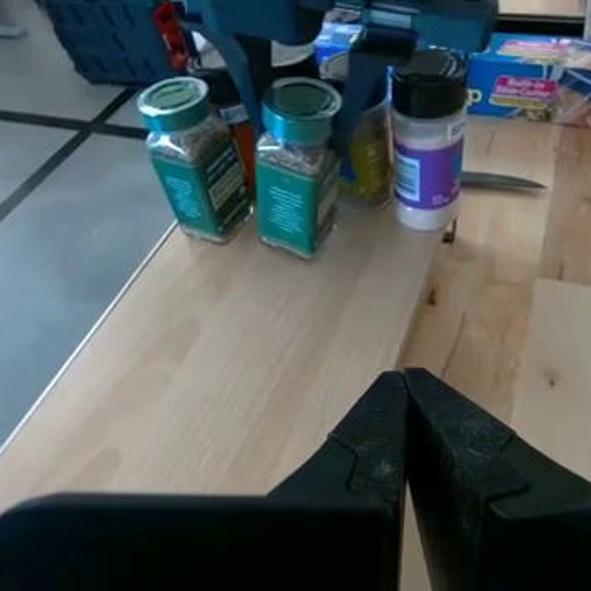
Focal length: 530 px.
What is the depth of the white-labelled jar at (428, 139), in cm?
32.4
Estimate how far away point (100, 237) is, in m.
1.72
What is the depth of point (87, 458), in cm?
29.1
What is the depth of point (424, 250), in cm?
36.6
